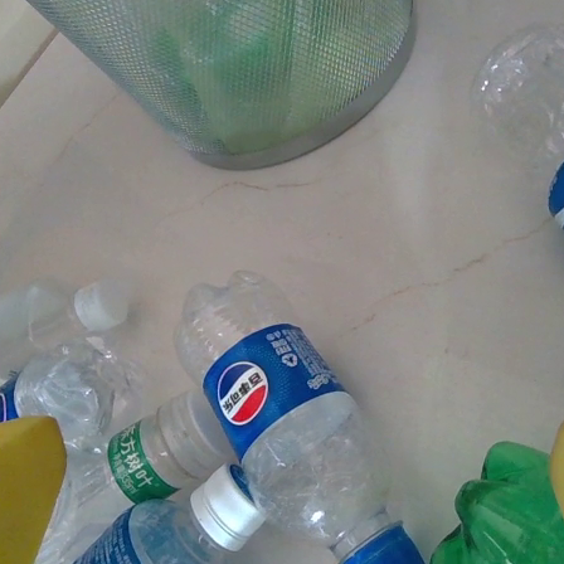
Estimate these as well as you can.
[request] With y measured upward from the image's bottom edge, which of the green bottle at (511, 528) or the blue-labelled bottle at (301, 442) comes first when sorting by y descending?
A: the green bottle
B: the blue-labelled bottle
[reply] B
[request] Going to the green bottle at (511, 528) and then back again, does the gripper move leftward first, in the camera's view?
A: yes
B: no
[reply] B
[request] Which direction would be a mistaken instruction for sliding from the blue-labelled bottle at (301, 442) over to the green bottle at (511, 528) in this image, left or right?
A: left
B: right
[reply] A
